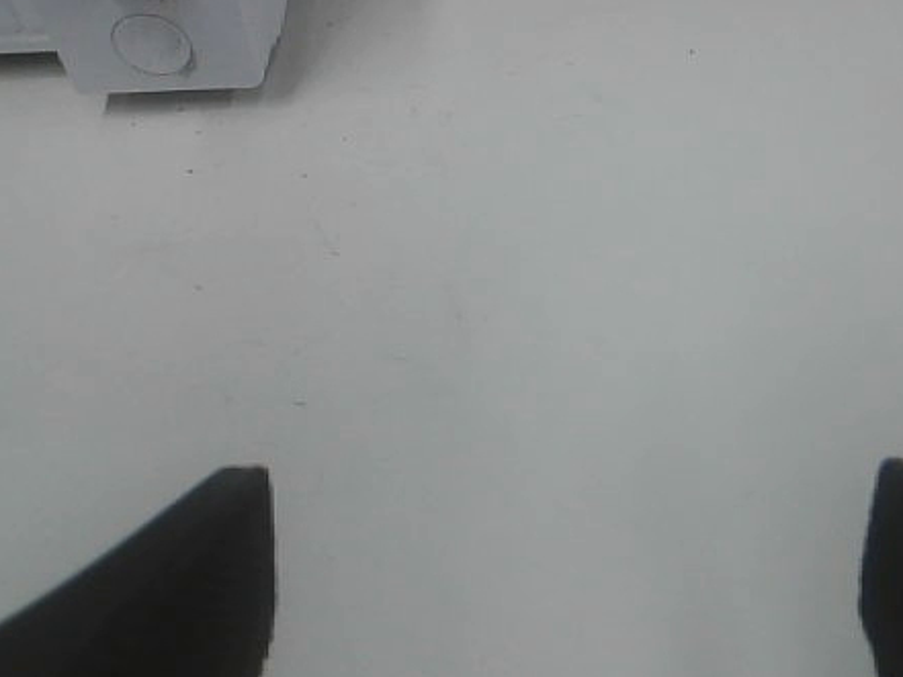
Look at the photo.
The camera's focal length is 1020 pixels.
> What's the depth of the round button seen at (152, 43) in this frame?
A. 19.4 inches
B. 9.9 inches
A
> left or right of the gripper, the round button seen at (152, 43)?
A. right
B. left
B
